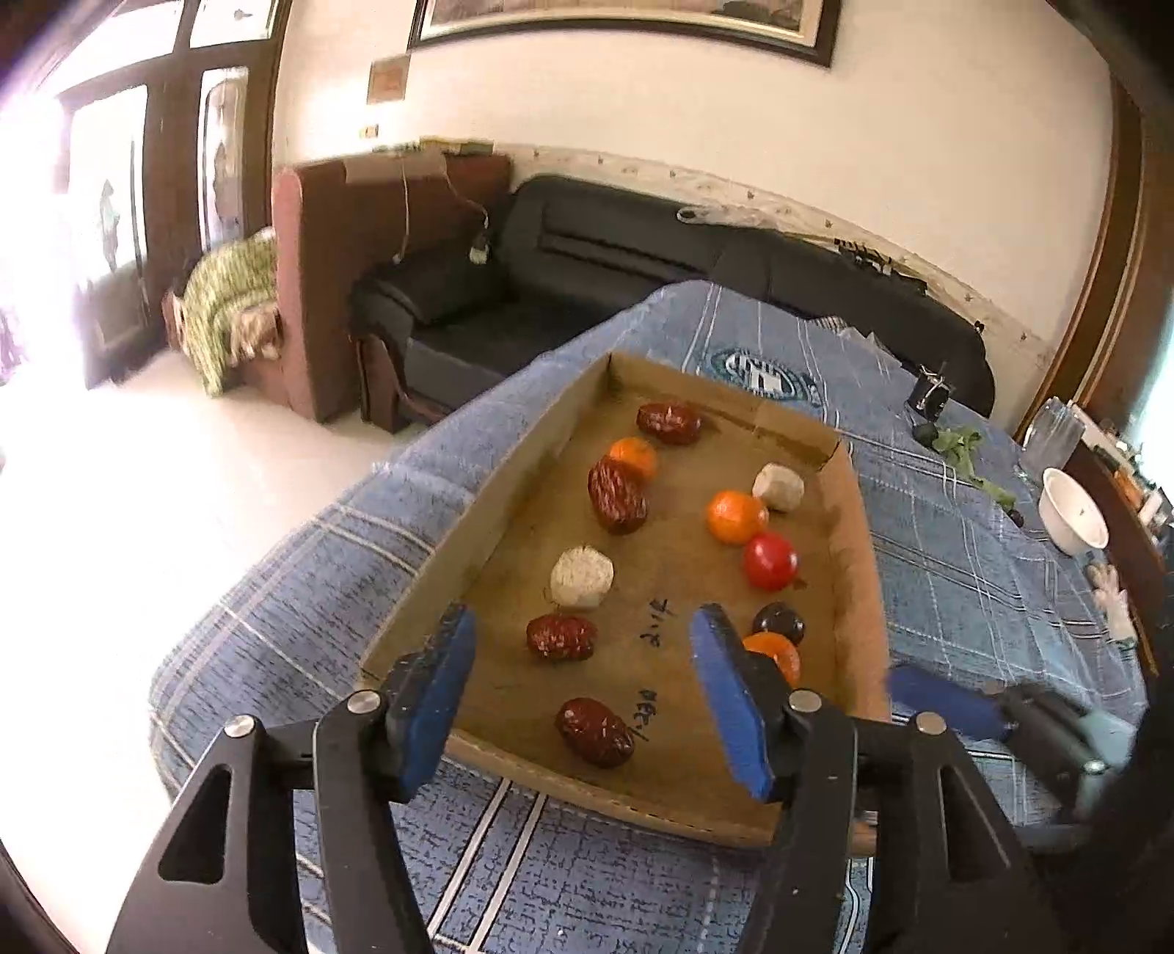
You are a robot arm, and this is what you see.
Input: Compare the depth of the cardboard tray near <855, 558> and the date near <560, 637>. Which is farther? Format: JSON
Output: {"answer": "cardboard tray"}
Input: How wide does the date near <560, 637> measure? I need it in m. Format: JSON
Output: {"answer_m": 0.020}
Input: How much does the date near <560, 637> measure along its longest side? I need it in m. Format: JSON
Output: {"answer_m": 0.029}
